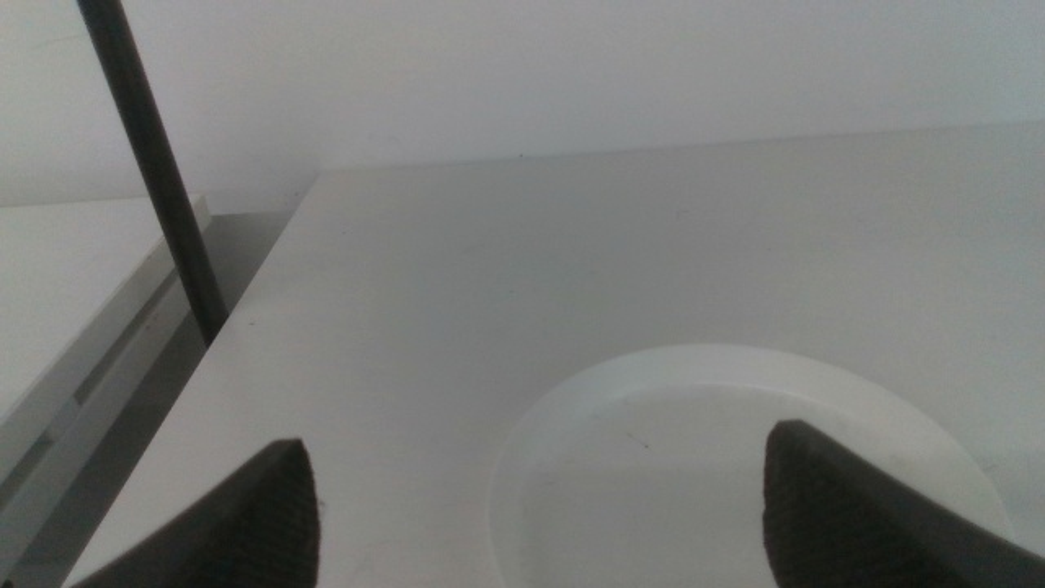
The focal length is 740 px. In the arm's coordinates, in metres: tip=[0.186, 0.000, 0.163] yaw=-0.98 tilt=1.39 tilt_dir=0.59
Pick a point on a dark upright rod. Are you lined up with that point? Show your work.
Dark upright rod: pixel (155, 164)
Where the gripper would land if it went straight down: below the picture
Error right in the picture ≈ -0.197 m
Error up in the picture ≈ 0.285 m
Picture right, in the arm's axes = (cos(yaw), sin(yaw)) = (cos(-0.98), sin(-0.98)) = (0.557, -0.830)
Picture up, in the arm's axes = (-sin(yaw), cos(yaw)) = (0.830, 0.557)
Move = error right × picture right + error up × picture up = -0.197 × (0.557, -0.830) + 0.285 × (0.830, 0.557) = (0.127, 0.322) m
New position = tip + move = (0.186, 0.000) + (0.127, 0.322) = (0.313, 0.322) m
Length of the move = √(0.127² + 0.322²) = 0.346 m
Lined up (within 0.02 m)? 0.346 ≥ 0.02, so no
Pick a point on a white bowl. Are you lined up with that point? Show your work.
White bowl: pixel (735, 476)
Where the gripper would land if it went straight down: below the picture
Error right in the picture ≈ 0.079 m
Error up in the picture ≈ 0.135 m
Picture right, in the arm's axes = (cos(yaw), sin(yaw)) = (cos(-0.98), sin(-0.98)) = (0.557, -0.830)
Picture up, in the arm's axes = (-sin(yaw), cos(yaw)) = (0.830, 0.557)
Move = error right × picture right + error up × picture up = 0.079 × (0.557, -0.830) + 0.135 × (0.830, 0.557) = (0.156, 0.010) m
New position = tip + move = (0.186, 0.000) + (0.156, 0.010) = (0.342, 0.010) m
Length of the move = √(0.156² + 0.010²) = 0.156 m
Lined up (within 0.02 m)? 0.156 ≥ 0.02, so no
